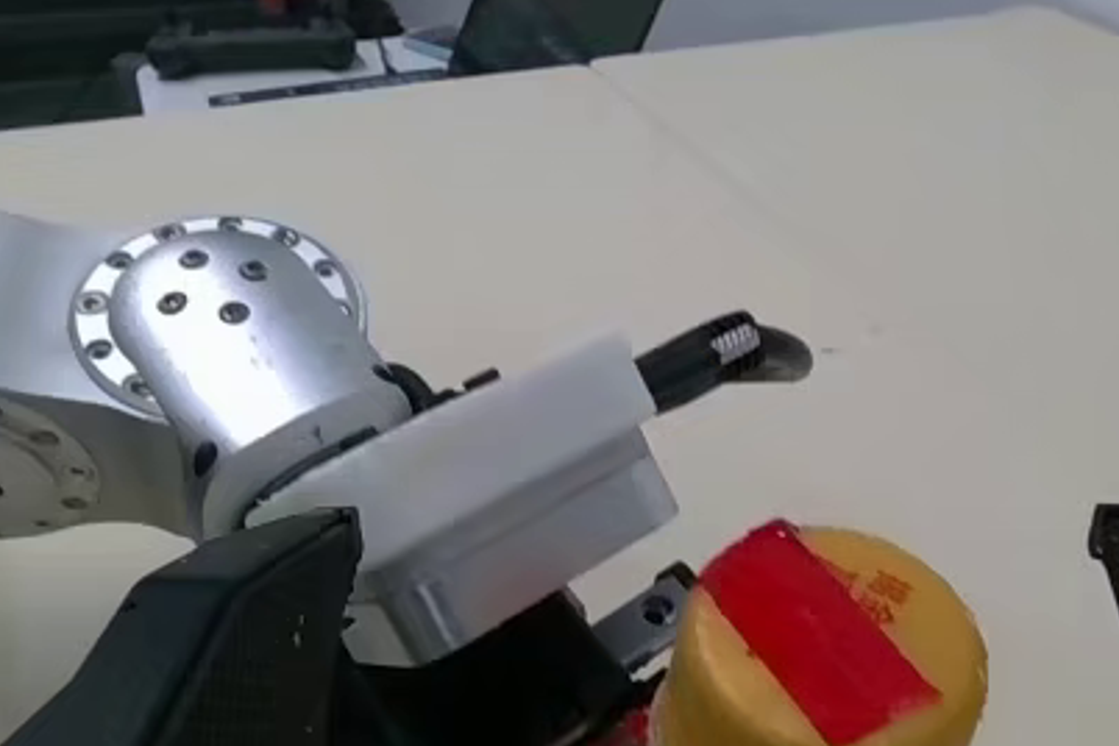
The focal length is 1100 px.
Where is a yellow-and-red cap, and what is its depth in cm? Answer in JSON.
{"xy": [819, 672], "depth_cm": 9.9}
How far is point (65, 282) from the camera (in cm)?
21.5
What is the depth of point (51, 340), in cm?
20.5
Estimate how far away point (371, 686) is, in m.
0.176
